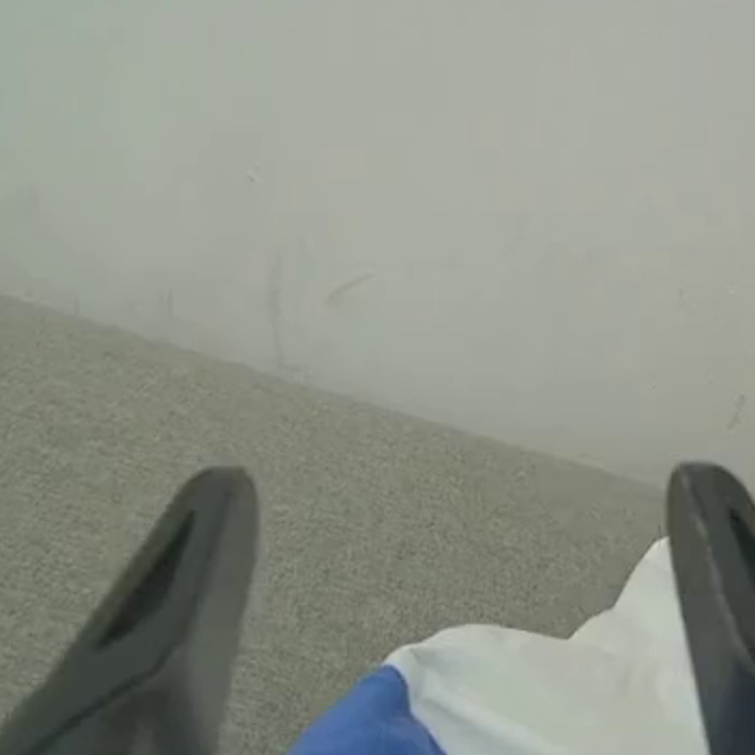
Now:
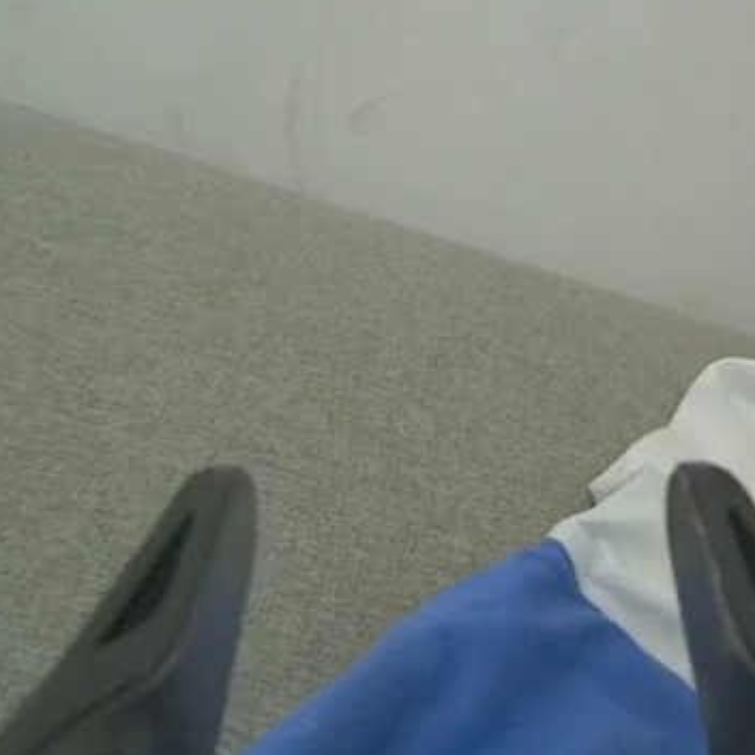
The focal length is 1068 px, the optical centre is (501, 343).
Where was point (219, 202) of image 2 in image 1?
[204, 398]
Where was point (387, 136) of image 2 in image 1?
[363, 315]
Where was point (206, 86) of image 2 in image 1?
[195, 272]
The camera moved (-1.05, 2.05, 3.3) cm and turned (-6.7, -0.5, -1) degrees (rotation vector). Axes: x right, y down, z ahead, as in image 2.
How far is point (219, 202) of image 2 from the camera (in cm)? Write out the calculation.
Same point in image 1: (204, 398)
Lens distortion: small
Corrected for the turn = (204, 398) rotated by (6.7, 0.5, 1) degrees = (214, 268)
Disparity in y = 268 − 202 = 66 px
Pixels from centre = 268 − 343 = -75 px
Depth = (focal length × move down − pixels from centre × move ahead) ÷ disparity = (1068 × 2.05 − (-75) × 3.3) ÷ 66 = (2189.4 − (-247.5)) ÷ 66 = 2436.9 ÷ 66 = 36.9 cm
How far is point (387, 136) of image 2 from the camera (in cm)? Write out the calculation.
Same point in image 1: (363, 315)
Lens distortion: small
Corrected for the turn = (363, 315) rotated by (6.7, 0.5, 1) degrees = (373, 187)
Disparity in y = 187 − 136 = 51 px
Pixels from centre = 187 − 343 = -156 px
Depth = (focal length × move down − pixels from centre × move ahead) ÷ disparity = (1068 × 2.05 − (-156) × 3.3) ÷ 51 = (2189.4 − (-514.8)) ÷ 51 = 2704.2 ÷ 51 = 53.0 cm
